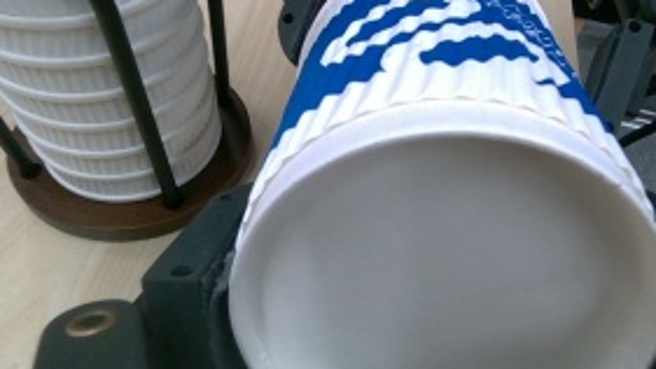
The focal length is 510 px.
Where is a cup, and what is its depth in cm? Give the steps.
Location: (454, 288)
Opposite edges: (236, 335), (602, 124)
Span in pixels = √((602 − 236)² + (335 − 124)²) = 422 px
Real span ≈ 5.7 cm
Distance = focal length × real span ÷ span in pixels = 510 × 5.7 ÷ 422 = 6.9 cm
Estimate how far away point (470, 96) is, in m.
0.058
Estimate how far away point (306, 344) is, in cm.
7.3
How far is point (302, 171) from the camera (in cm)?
5.8
